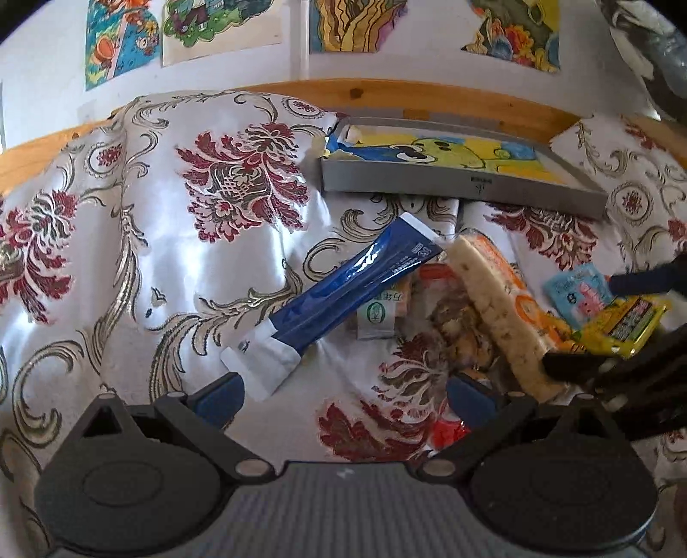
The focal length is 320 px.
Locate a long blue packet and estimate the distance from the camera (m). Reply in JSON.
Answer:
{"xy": [344, 279], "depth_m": 0.213}

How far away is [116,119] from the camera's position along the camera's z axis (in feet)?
1.021

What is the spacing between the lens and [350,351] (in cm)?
21.6

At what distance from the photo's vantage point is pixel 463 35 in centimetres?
43.1

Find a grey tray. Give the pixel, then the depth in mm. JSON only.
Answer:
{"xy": [430, 183], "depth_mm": 307}

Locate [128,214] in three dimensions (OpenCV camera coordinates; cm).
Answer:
(-16.5, -6.3, 19.4)

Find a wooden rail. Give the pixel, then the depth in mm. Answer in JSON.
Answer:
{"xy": [430, 95], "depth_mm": 456}

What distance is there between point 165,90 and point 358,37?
1.337 feet

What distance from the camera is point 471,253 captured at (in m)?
0.202

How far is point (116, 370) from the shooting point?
0.442 ft

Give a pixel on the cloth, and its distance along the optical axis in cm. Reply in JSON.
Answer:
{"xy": [129, 258], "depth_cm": 17.4}

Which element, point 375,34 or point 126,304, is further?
point 375,34

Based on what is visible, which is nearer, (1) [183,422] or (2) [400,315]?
(1) [183,422]

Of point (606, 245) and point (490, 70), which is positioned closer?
point (606, 245)

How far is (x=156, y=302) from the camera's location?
6.86 inches

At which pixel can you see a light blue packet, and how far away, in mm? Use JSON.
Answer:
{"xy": [578, 292], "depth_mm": 235}

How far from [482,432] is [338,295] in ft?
0.481

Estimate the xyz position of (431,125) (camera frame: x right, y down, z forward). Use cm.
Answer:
(14.7, -29.9, 48.1)

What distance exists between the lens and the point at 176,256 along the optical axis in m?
0.207

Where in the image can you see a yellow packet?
[623,331]

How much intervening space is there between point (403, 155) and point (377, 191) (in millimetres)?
141

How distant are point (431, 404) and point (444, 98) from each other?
0.510 m

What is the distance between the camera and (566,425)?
65 millimetres
